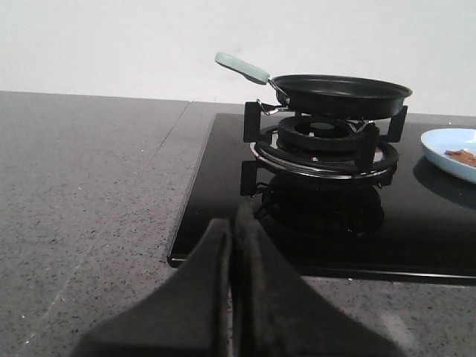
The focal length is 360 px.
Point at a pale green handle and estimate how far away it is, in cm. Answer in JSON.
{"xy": [242, 67], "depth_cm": 39.4}
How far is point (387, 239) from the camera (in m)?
0.296
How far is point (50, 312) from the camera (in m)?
0.215
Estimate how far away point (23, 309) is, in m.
0.217
